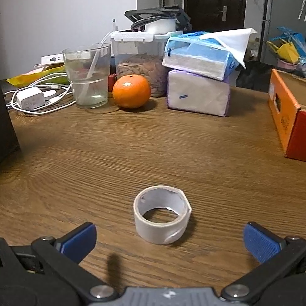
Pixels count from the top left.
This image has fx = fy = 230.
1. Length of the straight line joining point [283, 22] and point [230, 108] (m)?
2.723 m
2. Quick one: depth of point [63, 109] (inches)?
16.0 in
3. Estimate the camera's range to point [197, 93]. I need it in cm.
35.9 cm
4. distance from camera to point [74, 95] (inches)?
15.6 in
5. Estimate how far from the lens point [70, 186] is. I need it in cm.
23.7 cm
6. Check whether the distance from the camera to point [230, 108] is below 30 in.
Yep
